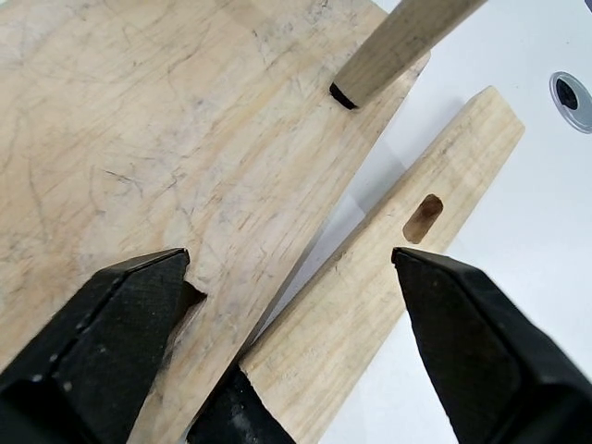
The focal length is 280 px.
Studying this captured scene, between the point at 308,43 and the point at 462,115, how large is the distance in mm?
99

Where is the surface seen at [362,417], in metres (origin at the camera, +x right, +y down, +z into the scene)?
(0.030, 0.077, 0.122)

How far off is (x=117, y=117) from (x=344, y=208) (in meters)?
0.107

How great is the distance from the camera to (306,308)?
0.364 ft

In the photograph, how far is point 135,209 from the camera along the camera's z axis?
102 mm

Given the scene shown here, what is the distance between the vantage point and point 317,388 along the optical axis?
105mm

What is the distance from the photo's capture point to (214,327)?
0.098 metres

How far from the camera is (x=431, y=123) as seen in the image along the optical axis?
0.180m

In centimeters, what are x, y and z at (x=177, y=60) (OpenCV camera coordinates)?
(-4.9, -7.5, 11.9)

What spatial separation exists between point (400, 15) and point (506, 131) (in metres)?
0.114

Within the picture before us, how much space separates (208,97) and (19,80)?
68mm

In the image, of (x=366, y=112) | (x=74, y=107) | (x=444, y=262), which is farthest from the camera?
(x=366, y=112)

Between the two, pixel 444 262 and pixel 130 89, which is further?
pixel 130 89

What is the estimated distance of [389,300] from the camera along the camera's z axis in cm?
12.1

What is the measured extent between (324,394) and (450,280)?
66 millimetres

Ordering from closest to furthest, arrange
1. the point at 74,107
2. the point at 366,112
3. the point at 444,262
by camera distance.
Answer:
the point at 444,262 → the point at 74,107 → the point at 366,112

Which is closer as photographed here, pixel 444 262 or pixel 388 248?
pixel 444 262

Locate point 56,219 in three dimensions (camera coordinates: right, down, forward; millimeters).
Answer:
(-78, -6, 93)

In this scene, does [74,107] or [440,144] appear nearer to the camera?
[74,107]

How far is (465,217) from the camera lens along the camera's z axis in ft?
0.473

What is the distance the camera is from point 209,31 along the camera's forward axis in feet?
0.411

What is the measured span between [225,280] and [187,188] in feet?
0.126

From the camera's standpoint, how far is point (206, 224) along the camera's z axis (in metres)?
0.107
